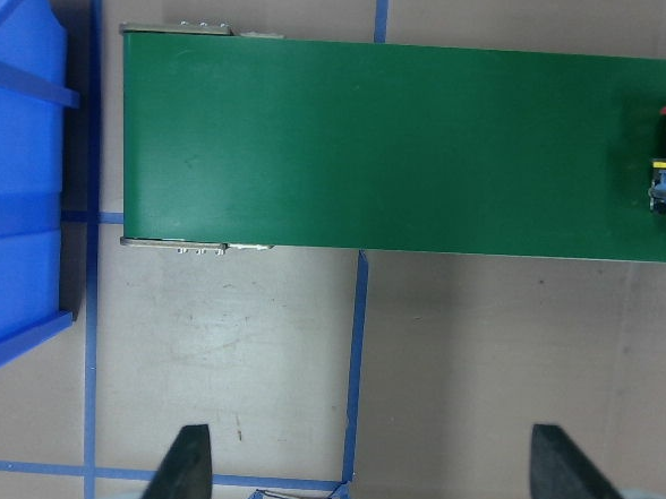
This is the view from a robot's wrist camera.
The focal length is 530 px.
**In this picture, how far from the camera is the spot at <184, 229>? Use cm. Just the number.**
39.2

**Guess how far the spot at <173, 234> is from the lens. Use cm. Just the number.**
39.3

**Tell me the distance between the spot at <56, 465> and the spot at <520, 441>. Use cm. Just the number.**
43.2

**is the spot at <335, 212> behind the spot at <520, 441> depth-wise
(Y/N)**
N

**How far away does the spot at <45, 293> sit from the point where this was shot? Use cm. Just the number.**
43.8

**How far is the spot at <56, 465> from me, looking through this camera? Use cm. Just the number.**
48.8

**The spot at <335, 212> is how far from the spot at <173, 234>? Use cm. Just the number.**
12.2

